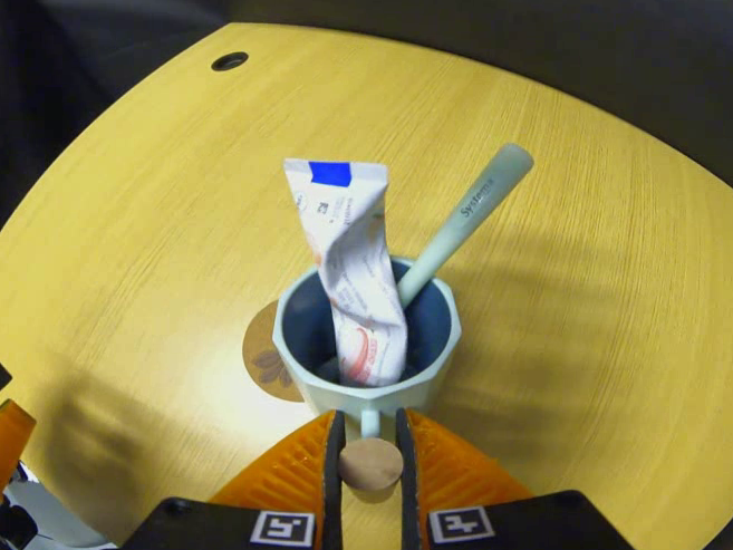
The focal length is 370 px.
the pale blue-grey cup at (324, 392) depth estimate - 5.4in
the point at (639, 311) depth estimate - 9.8in
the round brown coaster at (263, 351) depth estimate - 10.1in
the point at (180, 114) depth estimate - 14.5in
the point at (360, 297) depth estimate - 5.7in
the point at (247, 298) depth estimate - 10.8in
